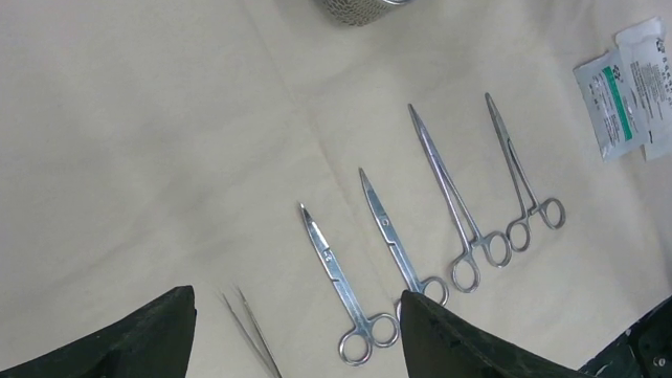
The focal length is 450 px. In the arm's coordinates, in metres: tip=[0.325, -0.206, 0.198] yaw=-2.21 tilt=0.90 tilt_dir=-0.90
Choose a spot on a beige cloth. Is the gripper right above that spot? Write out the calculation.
Beige cloth: at (105, 129)
Where the gripper would land: (220, 264)
Offset right in the image ≈ -0.074 m
Offset up in the image ≈ 0.088 m
Image right, in the arm's axes = (cos(yaw), sin(yaw)) = (cos(-2.21), sin(-2.21)) = (-0.597, -0.803)
Image up, in the arm's axes = (-sin(yaw), cos(yaw)) = (0.803, -0.597)
Move = offset right × image right + offset up × image up = -0.074 × (-0.597, -0.803) + 0.088 × (0.803, -0.597) = (0.115, 0.007) m
Goal = tip + move = (0.325, -0.206) + (0.115, 0.007) = (0.440, -0.199) m
Length of the move = √(0.115² + 0.007²) = 0.115 m
Lined up (within 0.02 m)? 0.115 ≥ 0.02, so no
